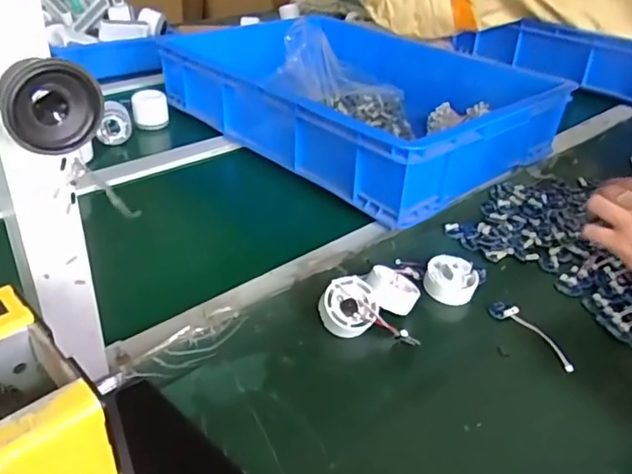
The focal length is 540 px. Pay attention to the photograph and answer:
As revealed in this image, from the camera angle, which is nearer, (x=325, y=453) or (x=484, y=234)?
(x=325, y=453)

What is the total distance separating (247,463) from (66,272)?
19.6 cm

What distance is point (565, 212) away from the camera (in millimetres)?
736

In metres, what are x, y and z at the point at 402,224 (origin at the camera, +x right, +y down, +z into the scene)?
(0.109, -0.015, 0.682)

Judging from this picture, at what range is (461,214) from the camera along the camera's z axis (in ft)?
2.367

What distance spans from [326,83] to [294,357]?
54.6cm

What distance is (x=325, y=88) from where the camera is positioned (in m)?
0.903

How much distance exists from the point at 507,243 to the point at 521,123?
19.8 centimetres

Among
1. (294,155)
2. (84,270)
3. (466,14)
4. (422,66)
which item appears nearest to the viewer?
(84,270)

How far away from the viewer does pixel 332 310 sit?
1.706 feet

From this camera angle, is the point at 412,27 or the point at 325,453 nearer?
the point at 325,453

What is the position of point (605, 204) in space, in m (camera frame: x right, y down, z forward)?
(0.288, -0.033, 0.546)

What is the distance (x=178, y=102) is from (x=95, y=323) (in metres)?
0.635

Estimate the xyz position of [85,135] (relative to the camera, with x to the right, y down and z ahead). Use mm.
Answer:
(-138, -61, 319)

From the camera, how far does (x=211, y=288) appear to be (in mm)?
779

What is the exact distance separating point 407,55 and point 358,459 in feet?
2.754

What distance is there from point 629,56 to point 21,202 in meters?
1.150

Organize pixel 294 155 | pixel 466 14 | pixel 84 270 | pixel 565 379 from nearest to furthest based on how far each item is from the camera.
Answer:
pixel 84 270 → pixel 565 379 → pixel 294 155 → pixel 466 14

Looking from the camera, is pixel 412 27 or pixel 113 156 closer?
pixel 113 156

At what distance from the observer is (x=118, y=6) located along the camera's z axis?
115.8cm

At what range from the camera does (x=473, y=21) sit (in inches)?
48.21

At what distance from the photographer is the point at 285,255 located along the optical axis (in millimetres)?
761

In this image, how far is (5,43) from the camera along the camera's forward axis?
29.6 centimetres
